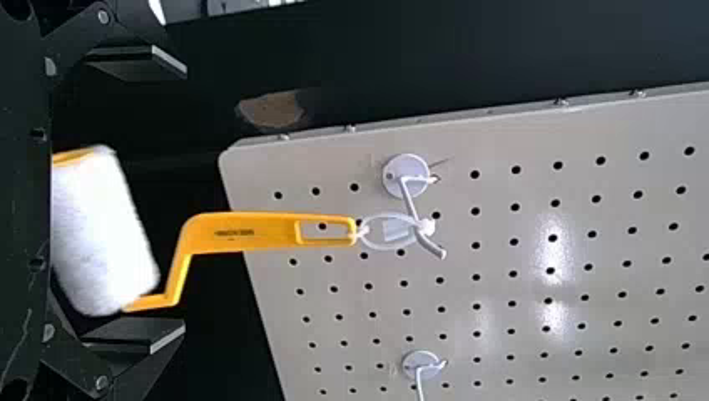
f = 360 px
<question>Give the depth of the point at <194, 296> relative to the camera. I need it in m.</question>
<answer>0.372 metres</answer>
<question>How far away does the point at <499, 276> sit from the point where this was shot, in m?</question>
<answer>0.289 metres</answer>
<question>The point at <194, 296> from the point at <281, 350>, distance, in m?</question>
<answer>0.113 metres</answer>
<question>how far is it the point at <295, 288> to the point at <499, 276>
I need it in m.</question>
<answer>0.167 metres</answer>
